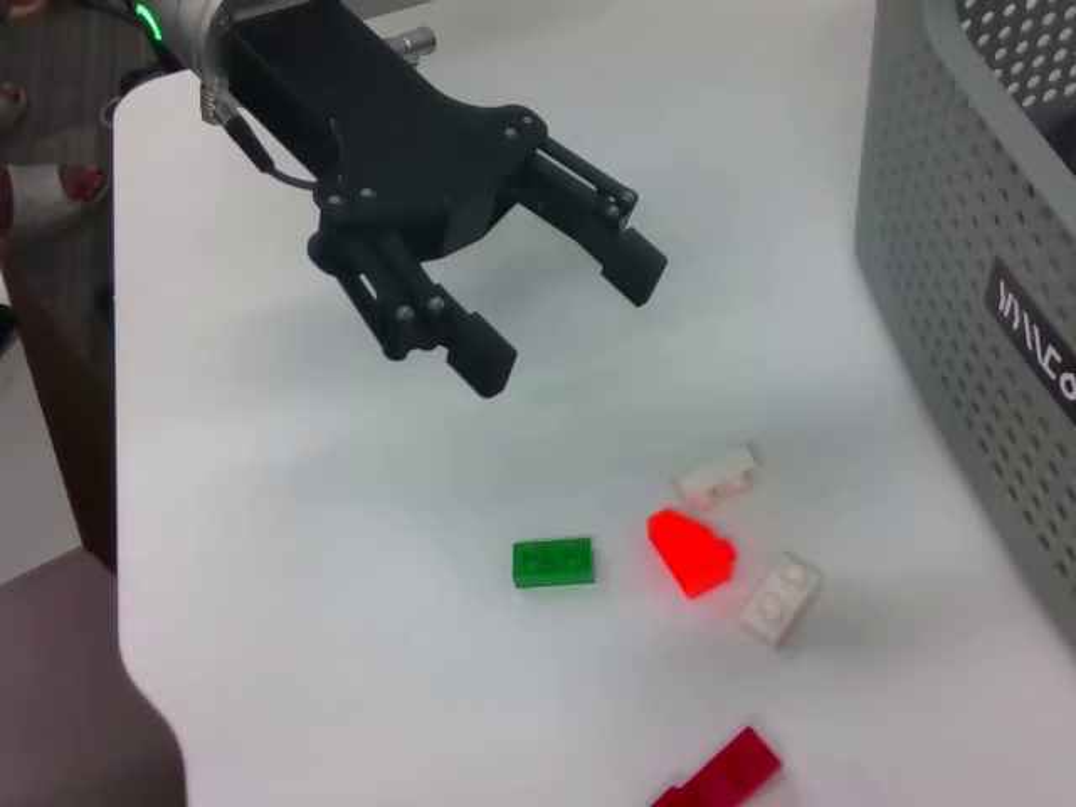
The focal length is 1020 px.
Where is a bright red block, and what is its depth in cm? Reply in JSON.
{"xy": [693, 552], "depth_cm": 38.6}
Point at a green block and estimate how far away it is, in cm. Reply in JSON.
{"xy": [555, 562], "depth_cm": 39.5}
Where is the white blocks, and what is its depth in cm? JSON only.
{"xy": [713, 478], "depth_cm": 40.6}
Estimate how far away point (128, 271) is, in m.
0.542
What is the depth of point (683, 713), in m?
0.365
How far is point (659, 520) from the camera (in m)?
0.396
